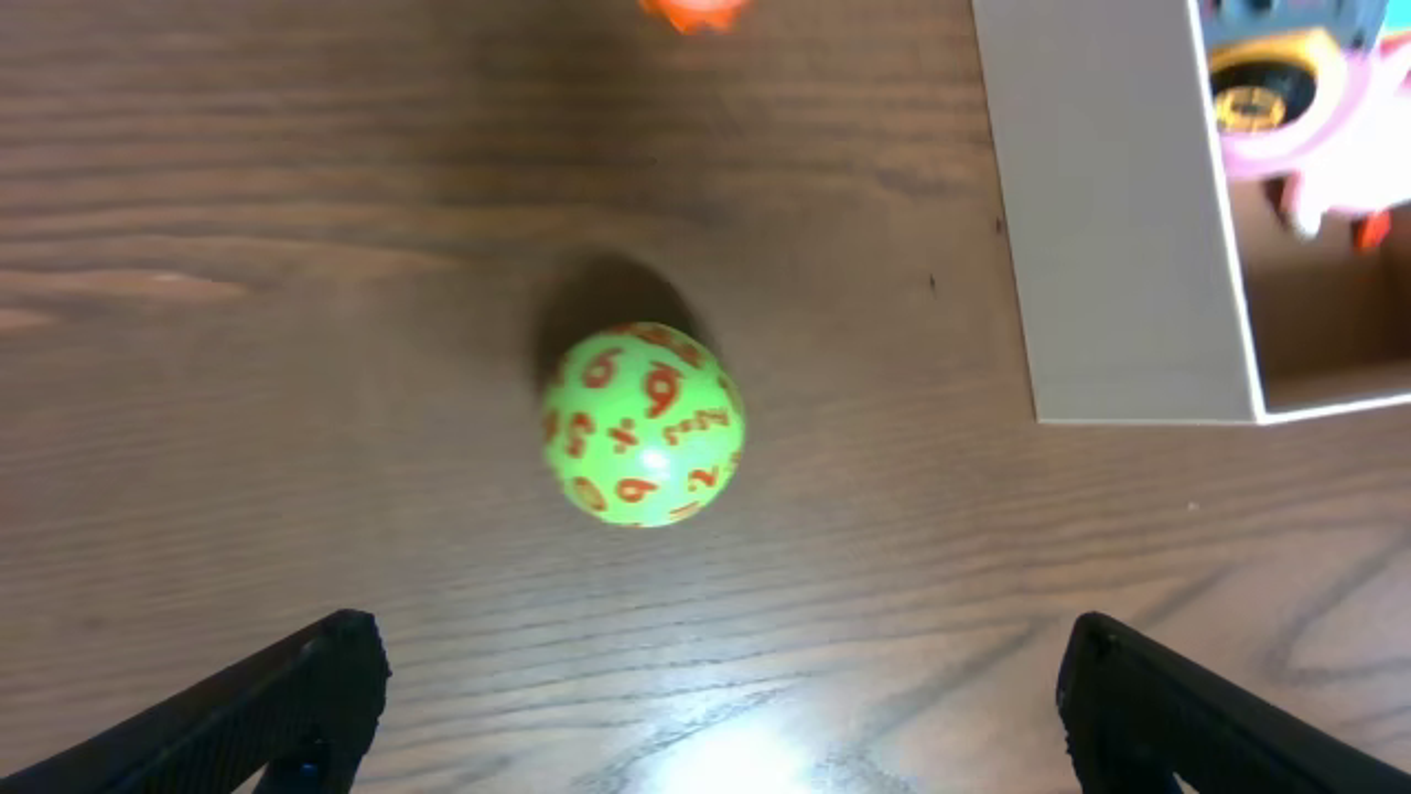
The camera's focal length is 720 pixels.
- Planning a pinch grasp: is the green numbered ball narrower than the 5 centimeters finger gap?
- No
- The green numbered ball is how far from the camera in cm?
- 20.5 centimeters
